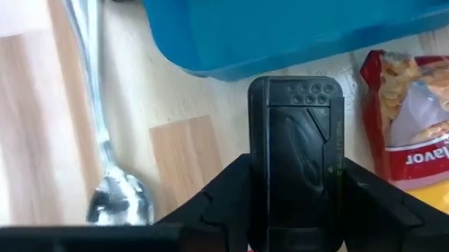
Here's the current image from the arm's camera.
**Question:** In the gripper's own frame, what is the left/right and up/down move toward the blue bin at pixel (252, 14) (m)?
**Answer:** left 0.020, up 0.052

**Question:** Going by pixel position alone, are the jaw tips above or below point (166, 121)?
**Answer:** below

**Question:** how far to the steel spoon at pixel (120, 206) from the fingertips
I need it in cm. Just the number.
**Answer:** 10.6

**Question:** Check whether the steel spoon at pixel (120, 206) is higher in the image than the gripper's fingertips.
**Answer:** no

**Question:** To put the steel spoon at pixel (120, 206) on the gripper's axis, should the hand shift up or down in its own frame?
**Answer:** down

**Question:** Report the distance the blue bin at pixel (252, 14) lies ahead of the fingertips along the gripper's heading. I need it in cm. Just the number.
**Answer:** 9.7

